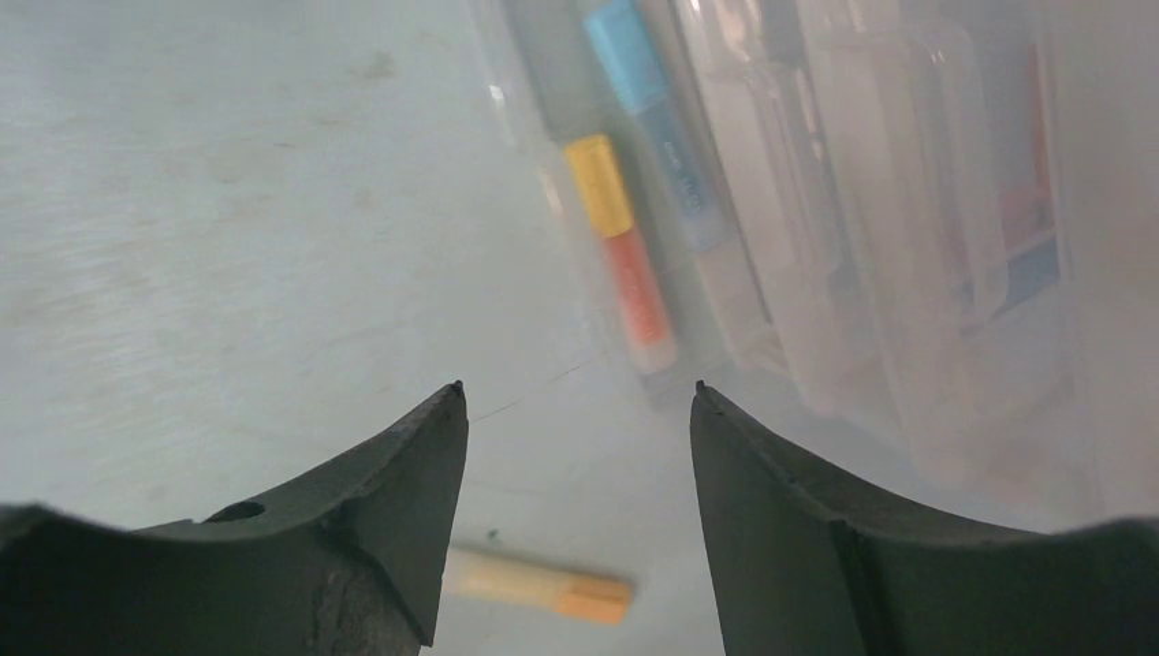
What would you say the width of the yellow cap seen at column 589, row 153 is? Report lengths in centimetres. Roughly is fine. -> About 2 centimetres, judging by the image.
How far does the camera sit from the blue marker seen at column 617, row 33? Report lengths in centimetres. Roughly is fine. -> That's 25 centimetres.
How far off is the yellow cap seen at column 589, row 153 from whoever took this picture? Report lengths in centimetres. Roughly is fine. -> Maybe 26 centimetres.
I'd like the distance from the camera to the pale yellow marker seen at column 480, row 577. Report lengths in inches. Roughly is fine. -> I'd estimate 12 inches.
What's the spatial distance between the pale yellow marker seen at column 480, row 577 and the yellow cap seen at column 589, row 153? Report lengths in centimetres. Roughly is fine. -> I get 23 centimetres.
